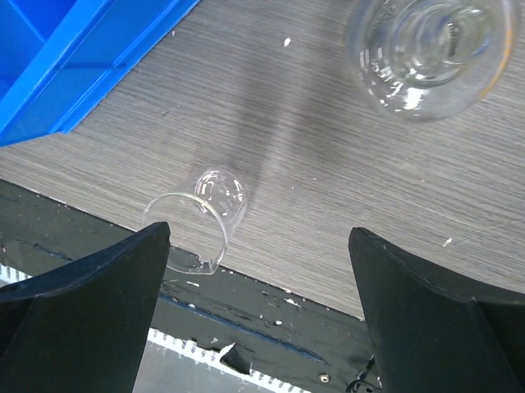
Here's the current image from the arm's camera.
Q: Which gripper side, left or right, should face the glassware at column 203, row 210 for a sideways push, as the camera sees it?
A: Left.
Q: Should someone push the glassware at column 203, row 210 rightward, as the camera sees it, to bring it within the gripper's reach?
A: Yes.
Q: Would the NumPy slice img[:, :img.shape[1] // 2] include the part of the blue bin at column 68, row 49?
A: Yes.
Q: Which way should the camera turn, left or right, for the blue bin at column 68, row 49 to still be visible after whatever is at the centre of the current view has left the frame?
A: Left.
